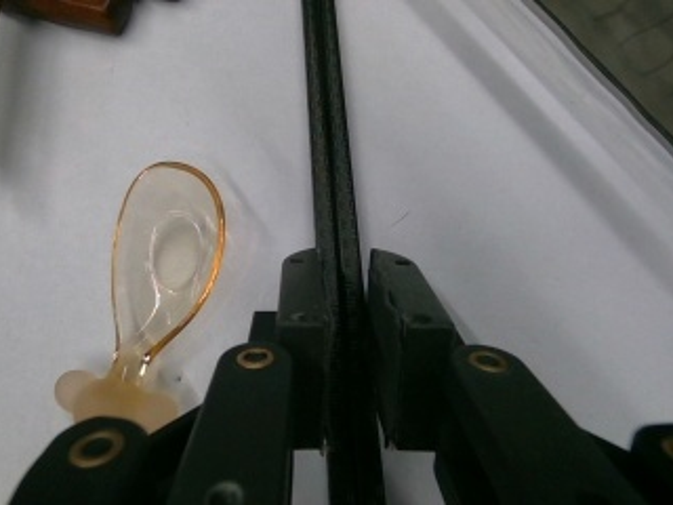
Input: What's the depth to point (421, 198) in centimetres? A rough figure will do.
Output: approx. 12 centimetres
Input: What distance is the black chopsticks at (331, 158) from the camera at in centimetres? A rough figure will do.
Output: approx. 12 centimetres
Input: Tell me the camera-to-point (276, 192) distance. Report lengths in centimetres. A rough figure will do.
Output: approx. 12 centimetres
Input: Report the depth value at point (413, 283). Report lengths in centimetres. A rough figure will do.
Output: approx. 8 centimetres
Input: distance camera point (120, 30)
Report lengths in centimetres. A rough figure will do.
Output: approx. 13 centimetres
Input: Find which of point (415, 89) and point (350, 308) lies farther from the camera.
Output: point (415, 89)
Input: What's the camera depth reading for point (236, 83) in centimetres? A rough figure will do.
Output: approx. 13 centimetres
